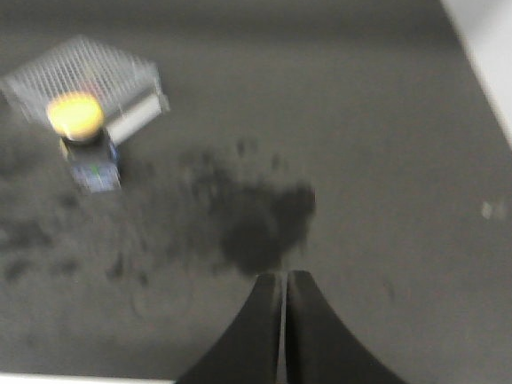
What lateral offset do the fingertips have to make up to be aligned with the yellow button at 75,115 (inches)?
left 6.2 inches
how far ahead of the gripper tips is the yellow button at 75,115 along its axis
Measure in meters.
about 0.242 meters
